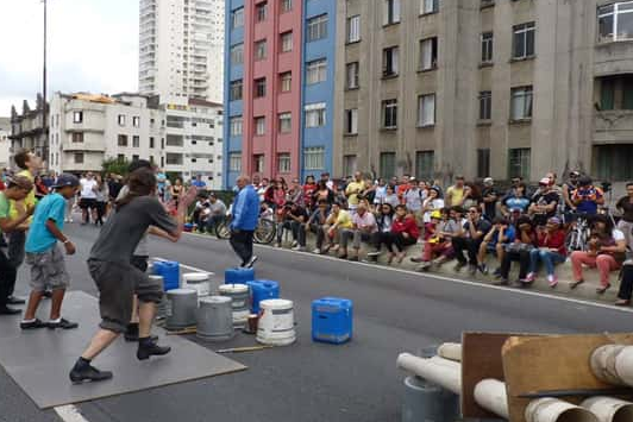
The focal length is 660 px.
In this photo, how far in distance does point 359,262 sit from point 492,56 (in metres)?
21.0

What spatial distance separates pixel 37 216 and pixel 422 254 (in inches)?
356

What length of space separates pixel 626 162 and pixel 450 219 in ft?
60.2

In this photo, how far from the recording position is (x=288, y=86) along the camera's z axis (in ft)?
151

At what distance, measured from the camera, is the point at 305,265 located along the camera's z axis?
14.3 m

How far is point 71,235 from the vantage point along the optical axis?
61.9 feet

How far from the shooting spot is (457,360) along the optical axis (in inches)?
178

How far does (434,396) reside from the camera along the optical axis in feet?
14.5

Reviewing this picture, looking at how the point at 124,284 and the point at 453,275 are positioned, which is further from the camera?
the point at 453,275

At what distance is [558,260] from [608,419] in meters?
9.12

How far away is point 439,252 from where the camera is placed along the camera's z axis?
14.2 metres

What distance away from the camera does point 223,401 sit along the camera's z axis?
5372 millimetres

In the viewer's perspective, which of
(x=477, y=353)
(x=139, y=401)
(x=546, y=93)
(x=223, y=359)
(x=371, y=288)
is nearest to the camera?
(x=477, y=353)

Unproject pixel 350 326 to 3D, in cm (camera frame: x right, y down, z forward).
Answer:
(38, 130, 745)

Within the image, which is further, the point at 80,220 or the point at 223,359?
the point at 80,220

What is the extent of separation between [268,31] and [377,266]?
1417 inches

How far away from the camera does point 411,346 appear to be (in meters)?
7.29

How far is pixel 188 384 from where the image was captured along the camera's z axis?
5.77m

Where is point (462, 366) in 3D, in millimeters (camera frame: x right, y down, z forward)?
(883, 945, 4030)

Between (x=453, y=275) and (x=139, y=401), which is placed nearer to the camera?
(x=139, y=401)

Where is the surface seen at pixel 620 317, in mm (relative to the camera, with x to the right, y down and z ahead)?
(4285, 1510, 9415)

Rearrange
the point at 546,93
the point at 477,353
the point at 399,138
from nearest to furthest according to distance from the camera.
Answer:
1. the point at 477,353
2. the point at 546,93
3. the point at 399,138

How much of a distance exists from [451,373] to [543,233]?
8926 millimetres
